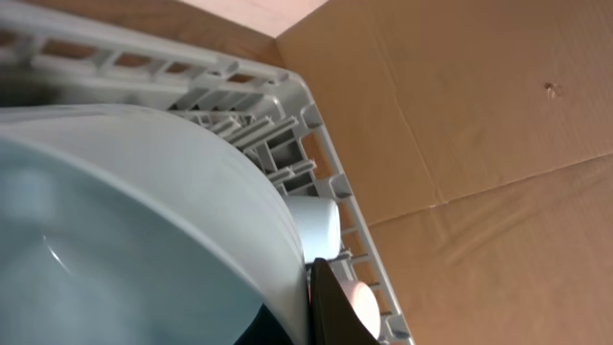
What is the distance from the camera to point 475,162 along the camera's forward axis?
1.585 ft

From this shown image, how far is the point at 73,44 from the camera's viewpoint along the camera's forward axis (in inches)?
6.82

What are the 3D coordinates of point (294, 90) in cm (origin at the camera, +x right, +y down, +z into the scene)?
(-1.1, -10.1, 38.7)

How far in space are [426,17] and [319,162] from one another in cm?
29.1

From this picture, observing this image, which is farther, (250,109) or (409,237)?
(409,237)

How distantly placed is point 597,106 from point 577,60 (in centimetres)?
6.6

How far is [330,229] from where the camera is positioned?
11.38 inches

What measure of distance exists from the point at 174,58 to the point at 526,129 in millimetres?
471

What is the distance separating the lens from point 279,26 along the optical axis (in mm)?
575

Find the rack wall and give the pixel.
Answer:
(316, 125)

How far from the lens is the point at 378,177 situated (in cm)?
55.9

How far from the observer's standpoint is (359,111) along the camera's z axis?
554 mm

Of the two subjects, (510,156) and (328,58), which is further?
(328,58)

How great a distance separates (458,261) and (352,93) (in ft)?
1.11

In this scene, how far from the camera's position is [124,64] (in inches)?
8.51

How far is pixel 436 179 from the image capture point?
0.52 metres

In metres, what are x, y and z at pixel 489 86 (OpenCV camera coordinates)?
(0.275, -0.125, 0.456)

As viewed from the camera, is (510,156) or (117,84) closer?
(117,84)

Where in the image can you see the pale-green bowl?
[114,230]
